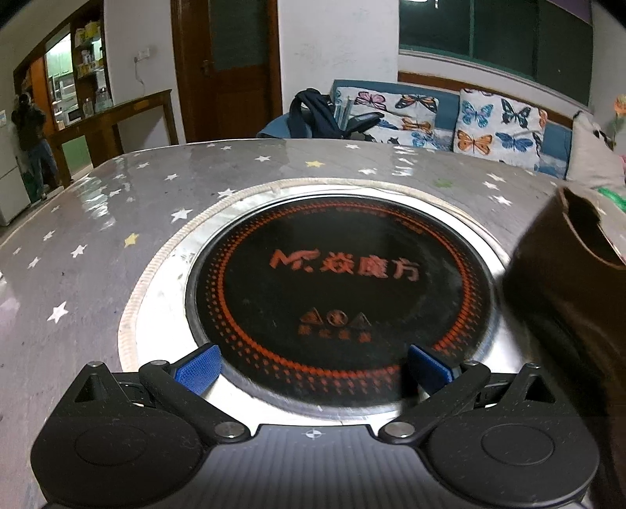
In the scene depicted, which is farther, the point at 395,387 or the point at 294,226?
the point at 294,226

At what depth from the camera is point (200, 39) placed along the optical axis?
1.63 meters

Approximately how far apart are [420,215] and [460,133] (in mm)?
1583

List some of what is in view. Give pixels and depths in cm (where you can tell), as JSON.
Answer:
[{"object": "brown shoe", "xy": [567, 282]}, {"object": "hotplate", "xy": [336, 289], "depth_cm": 20.3}]

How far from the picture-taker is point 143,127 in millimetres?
2017

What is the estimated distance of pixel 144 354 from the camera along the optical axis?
0.509 feet

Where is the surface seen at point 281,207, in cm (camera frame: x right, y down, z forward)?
(-3.4, -7.1, 29.2)

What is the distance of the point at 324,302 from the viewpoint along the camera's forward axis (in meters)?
0.19

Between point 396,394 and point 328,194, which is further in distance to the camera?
point 328,194

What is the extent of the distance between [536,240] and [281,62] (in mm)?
2069

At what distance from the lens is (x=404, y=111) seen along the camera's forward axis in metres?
1.44

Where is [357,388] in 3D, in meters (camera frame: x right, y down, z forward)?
(0.023, 0.059, 0.145)

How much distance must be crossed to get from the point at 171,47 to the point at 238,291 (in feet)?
8.14

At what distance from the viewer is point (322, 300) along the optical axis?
0.20 metres

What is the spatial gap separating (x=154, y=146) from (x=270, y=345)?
8.884 ft

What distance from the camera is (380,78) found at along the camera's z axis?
1.57 m

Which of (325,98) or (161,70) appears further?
(161,70)

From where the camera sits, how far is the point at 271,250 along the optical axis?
239mm
